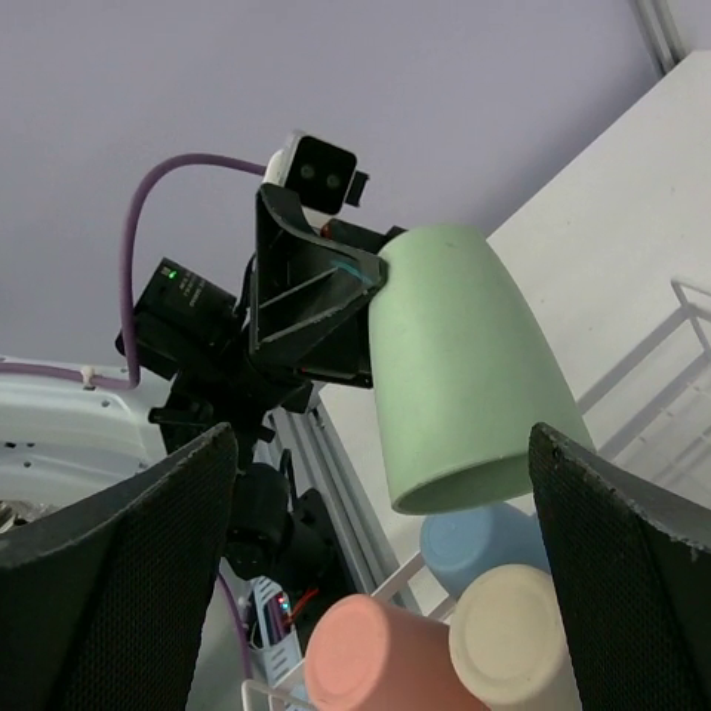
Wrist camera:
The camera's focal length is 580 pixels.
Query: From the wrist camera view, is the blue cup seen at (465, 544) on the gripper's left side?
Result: no
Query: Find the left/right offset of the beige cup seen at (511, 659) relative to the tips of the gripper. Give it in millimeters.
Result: right by 54mm
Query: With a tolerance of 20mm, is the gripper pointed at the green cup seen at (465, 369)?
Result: no
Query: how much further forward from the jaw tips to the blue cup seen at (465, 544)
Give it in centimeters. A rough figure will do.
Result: 5cm
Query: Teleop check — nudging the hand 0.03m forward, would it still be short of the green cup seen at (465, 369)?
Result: yes
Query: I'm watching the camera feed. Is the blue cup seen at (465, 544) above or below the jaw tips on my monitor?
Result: below
